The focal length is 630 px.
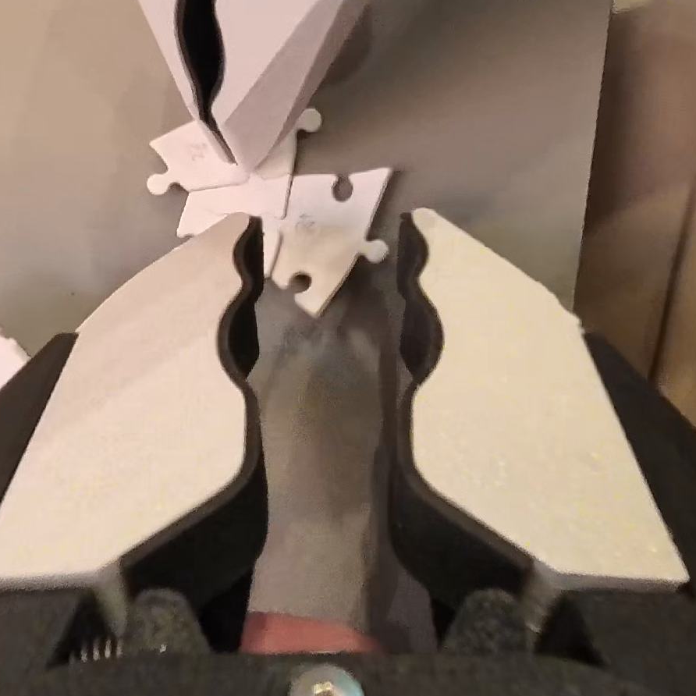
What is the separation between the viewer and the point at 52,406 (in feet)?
0.266

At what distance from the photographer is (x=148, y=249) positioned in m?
0.162

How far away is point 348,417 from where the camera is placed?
160 millimetres

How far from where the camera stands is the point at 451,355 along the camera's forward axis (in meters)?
0.090

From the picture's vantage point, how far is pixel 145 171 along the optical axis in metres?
0.161

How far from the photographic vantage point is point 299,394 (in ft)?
0.526

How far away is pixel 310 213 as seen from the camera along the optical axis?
15.6 centimetres
